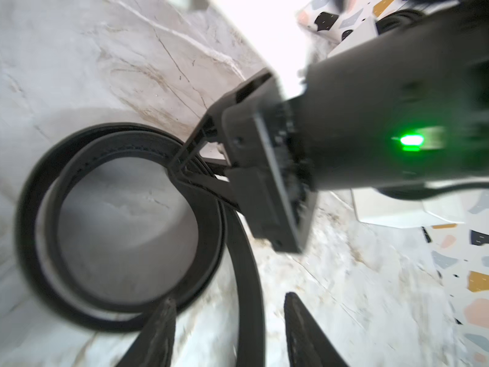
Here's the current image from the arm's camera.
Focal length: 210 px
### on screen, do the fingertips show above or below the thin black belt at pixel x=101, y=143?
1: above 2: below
2

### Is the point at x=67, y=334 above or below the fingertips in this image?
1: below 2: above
1

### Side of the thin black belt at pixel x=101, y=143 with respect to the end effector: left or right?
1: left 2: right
1

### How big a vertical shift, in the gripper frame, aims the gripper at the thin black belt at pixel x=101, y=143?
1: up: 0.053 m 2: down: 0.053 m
1

